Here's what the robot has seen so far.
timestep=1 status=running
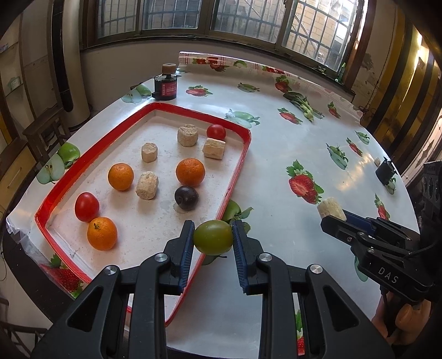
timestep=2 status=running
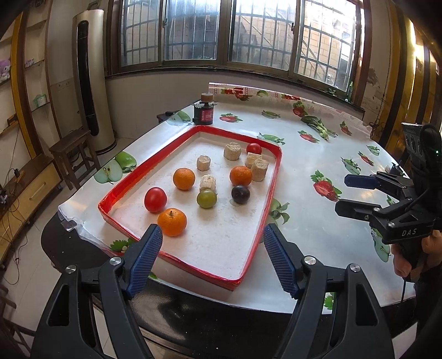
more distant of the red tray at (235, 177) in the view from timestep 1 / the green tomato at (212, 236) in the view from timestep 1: The red tray
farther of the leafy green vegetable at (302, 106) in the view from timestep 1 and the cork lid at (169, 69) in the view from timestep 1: The leafy green vegetable
